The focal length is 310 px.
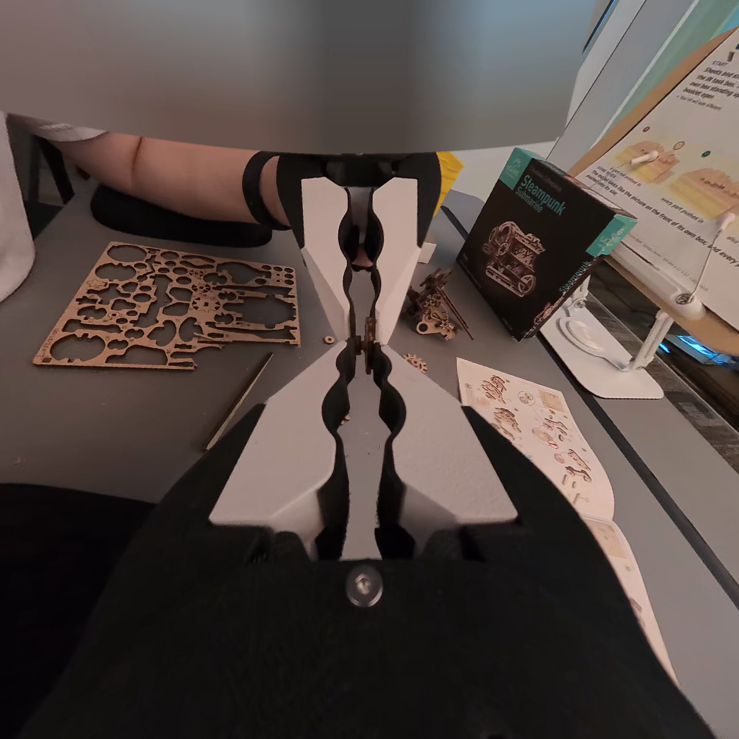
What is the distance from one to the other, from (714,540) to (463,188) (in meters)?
3.420

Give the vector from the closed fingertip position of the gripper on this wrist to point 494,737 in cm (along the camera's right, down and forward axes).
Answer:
(1.7, 5.7, -11.6)

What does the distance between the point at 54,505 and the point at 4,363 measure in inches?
4.97

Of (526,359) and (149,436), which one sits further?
(526,359)

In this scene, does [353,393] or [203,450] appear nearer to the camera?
[203,450]

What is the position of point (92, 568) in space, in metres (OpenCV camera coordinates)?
(-0.128, 0.092, 0.144)

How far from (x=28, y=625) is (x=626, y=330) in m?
3.198

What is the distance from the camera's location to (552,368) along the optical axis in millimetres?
407

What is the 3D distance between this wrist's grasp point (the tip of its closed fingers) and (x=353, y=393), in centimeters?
13.4

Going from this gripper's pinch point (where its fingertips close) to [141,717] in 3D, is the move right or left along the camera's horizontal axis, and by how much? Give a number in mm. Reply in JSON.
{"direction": "left", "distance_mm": 27}

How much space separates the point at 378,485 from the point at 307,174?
0.208 m

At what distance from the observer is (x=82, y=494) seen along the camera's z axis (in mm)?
165

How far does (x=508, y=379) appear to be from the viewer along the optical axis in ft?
1.193

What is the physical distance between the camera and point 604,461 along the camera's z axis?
0.323 m

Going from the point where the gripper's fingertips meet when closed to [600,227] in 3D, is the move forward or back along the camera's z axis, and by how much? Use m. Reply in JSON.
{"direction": "forward", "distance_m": 0.165}

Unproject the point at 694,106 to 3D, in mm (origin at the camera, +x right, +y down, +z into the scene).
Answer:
(362, -293, 345)

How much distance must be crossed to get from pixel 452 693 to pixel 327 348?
0.929 ft

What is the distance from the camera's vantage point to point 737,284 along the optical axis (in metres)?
0.281

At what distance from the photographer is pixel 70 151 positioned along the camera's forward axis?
29.7cm

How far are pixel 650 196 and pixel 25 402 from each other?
23.75 inches

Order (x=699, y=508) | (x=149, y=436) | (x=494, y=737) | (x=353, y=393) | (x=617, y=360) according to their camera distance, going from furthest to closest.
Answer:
(x=617, y=360), (x=699, y=508), (x=353, y=393), (x=149, y=436), (x=494, y=737)

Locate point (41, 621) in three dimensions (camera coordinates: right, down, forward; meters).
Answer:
(-0.136, 0.104, 0.129)

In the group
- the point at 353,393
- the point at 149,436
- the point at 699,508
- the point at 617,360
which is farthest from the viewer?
the point at 617,360

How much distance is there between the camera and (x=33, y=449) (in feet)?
0.599

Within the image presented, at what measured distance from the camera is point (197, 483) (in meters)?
0.071

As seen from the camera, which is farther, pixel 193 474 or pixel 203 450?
pixel 203 450

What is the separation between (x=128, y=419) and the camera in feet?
0.686
